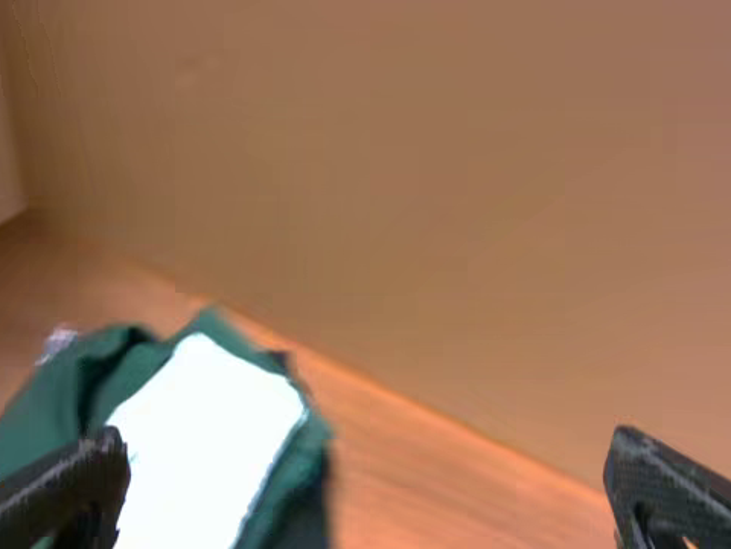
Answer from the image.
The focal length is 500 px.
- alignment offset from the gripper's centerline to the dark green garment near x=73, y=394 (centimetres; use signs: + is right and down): -20.8, 15.3
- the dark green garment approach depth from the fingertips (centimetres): 20.0
